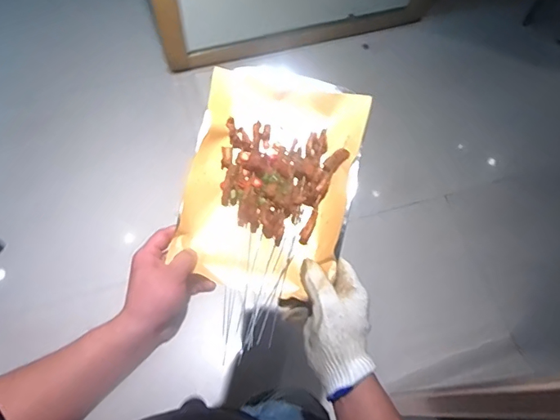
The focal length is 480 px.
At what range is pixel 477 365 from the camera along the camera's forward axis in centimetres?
143.0

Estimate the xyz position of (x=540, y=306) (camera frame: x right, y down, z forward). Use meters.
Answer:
(0.761, 0.281, 1.429)

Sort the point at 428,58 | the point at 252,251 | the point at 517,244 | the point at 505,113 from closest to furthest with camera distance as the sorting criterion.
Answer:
the point at 252,251
the point at 517,244
the point at 505,113
the point at 428,58

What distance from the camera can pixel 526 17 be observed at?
219.5cm

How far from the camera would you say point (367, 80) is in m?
1.966

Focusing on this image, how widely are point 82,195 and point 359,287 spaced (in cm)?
175.4

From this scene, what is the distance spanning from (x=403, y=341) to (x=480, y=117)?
0.868 metres

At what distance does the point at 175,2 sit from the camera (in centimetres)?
169.0

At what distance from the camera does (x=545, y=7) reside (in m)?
2.167

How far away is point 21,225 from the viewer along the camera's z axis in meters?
1.929

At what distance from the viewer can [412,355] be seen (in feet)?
5.250

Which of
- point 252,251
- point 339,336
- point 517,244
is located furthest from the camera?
point 517,244

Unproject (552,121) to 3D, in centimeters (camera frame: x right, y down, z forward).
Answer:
(95.9, -31.3, 172.5)

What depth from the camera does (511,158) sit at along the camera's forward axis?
5.526 ft

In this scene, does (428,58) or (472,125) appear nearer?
(472,125)

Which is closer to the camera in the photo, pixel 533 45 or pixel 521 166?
pixel 521 166

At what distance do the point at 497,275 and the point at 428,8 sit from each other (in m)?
1.229

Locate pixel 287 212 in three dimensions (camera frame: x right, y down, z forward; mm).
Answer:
(8, 3, 557)

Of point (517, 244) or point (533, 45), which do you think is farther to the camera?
point (533, 45)

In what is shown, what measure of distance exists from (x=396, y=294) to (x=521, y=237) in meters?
0.443

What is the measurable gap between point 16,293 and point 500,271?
5.417 ft

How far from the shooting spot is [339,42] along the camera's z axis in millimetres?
2061

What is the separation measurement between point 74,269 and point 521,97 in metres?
1.815
